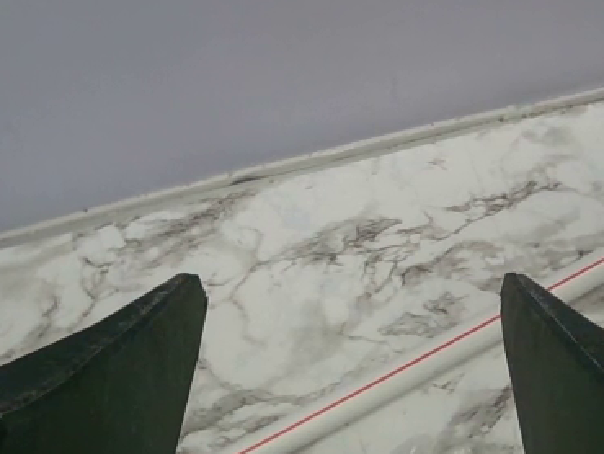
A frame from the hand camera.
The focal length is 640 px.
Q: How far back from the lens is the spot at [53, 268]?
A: 614 millimeters
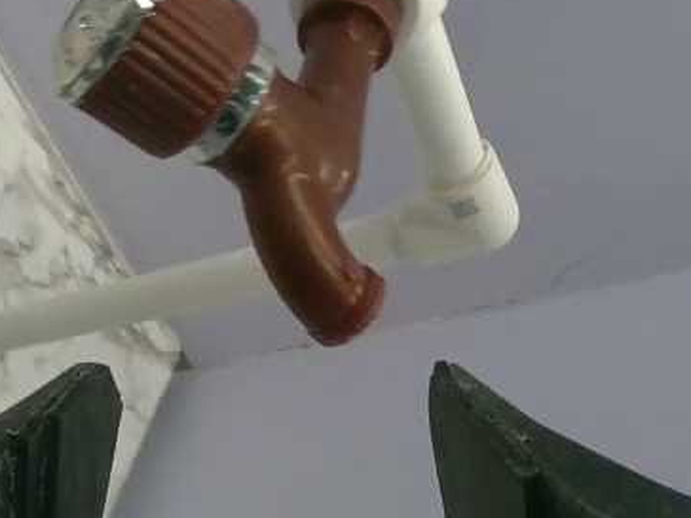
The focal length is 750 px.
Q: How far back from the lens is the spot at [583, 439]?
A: 566 millimeters
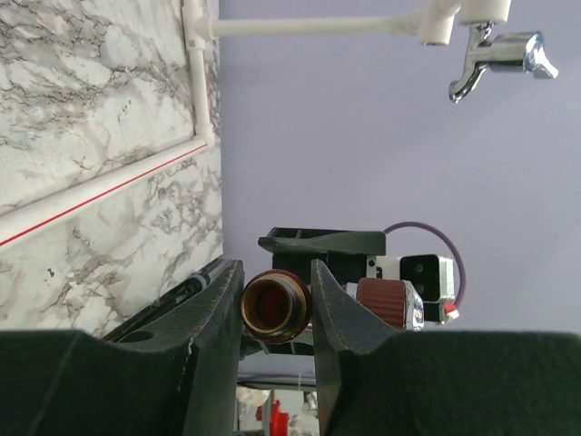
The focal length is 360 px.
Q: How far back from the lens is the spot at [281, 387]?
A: 881 millimeters
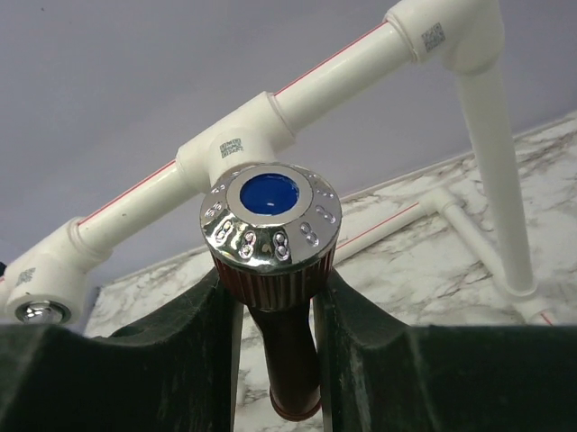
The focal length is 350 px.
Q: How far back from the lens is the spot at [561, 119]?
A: 542 millimeters
